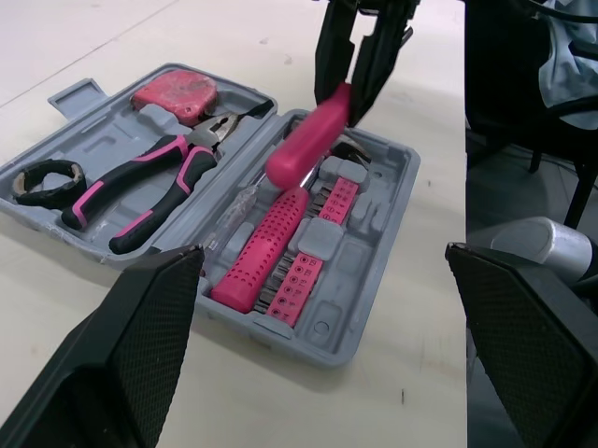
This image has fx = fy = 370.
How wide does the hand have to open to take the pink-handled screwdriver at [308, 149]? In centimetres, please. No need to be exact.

2

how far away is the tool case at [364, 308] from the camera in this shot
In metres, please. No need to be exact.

0.20

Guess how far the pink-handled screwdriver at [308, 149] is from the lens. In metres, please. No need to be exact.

0.19

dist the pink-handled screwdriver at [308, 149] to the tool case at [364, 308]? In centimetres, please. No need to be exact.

9

